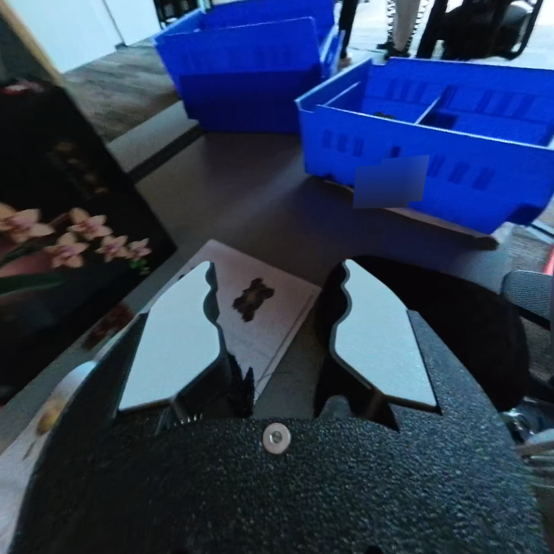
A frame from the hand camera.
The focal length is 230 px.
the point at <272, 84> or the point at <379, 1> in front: point at <272, 84>
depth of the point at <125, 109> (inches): 92.0
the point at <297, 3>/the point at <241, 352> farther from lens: point at <297, 3>
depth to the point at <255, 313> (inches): 10.4
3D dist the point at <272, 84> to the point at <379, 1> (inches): 191.8
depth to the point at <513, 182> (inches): 8.7
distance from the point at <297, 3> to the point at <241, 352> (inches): 26.0
